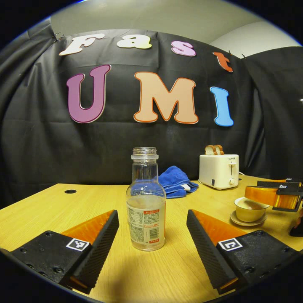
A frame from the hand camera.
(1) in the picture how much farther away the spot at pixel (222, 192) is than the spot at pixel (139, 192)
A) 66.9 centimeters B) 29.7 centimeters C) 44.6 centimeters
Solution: B
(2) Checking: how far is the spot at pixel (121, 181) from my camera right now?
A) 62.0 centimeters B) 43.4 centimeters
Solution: A
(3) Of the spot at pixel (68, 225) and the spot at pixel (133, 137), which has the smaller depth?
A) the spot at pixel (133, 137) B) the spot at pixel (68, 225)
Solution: B
